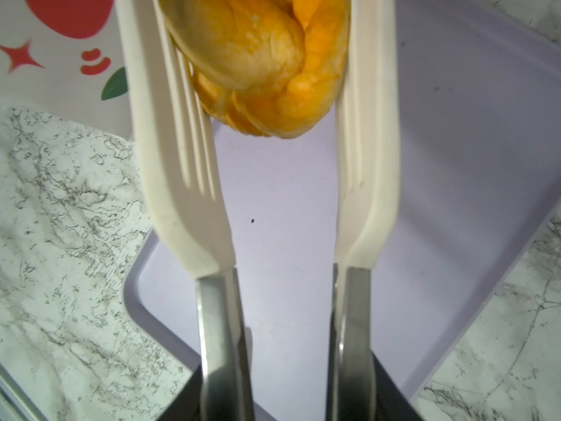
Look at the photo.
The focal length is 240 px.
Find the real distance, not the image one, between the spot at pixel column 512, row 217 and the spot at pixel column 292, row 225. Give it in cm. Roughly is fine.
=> 18
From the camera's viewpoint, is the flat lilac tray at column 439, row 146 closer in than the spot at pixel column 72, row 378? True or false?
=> True.
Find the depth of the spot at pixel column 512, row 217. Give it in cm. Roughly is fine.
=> 18
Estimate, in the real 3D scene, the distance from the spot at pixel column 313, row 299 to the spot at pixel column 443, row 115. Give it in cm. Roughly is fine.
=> 19
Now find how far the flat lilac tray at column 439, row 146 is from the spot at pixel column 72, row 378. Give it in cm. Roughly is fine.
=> 44
